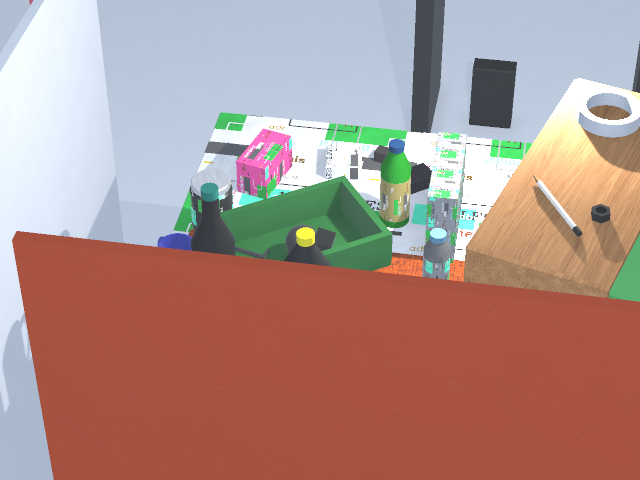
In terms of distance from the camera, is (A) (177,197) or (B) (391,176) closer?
(B) (391,176)

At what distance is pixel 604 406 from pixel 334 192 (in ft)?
3.273

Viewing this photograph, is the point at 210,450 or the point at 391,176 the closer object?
the point at 210,450

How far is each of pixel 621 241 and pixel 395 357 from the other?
380 millimetres

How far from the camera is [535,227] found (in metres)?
2.207

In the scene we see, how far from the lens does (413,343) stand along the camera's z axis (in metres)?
2.059

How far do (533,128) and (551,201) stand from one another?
2262 millimetres

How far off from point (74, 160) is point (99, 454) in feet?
3.091

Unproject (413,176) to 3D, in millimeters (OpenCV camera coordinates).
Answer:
(186, -127, 3024)

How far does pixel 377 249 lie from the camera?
281.6cm

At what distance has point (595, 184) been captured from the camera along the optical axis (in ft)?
7.496

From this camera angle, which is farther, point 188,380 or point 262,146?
point 262,146

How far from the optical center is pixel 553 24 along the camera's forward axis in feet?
16.127

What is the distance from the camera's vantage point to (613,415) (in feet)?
6.818

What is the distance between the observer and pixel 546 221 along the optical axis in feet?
7.274

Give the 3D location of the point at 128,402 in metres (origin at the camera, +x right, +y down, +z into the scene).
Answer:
(-0.282, 0.240, 2.237)

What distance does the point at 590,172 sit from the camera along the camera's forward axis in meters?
2.308
